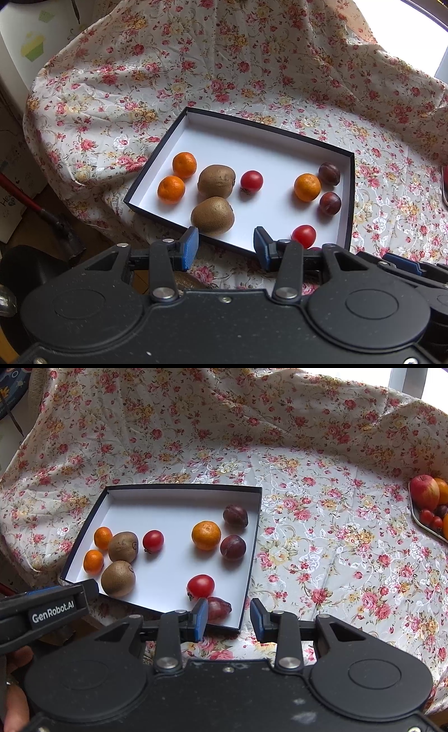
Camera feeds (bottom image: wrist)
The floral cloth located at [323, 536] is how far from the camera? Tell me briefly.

Depth: 29.9 centimeters.

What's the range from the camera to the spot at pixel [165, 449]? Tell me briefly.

41.9 centimeters or so.

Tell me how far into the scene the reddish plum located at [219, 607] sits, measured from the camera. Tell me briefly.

Around 24.3 centimeters.

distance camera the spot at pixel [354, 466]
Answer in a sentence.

Its depth is about 37.3 centimeters.

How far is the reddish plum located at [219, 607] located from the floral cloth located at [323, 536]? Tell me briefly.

Somewhere around 18.7 centimeters.

